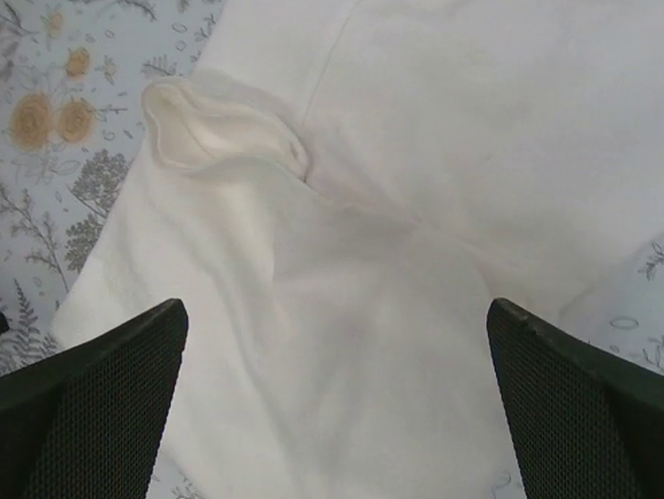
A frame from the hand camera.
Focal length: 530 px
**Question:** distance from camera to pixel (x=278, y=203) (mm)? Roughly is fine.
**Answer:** about 287 mm

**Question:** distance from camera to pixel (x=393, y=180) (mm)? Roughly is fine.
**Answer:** about 266 mm

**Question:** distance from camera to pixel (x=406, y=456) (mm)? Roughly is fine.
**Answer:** about 245 mm

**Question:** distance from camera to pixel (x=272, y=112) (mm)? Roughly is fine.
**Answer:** about 290 mm

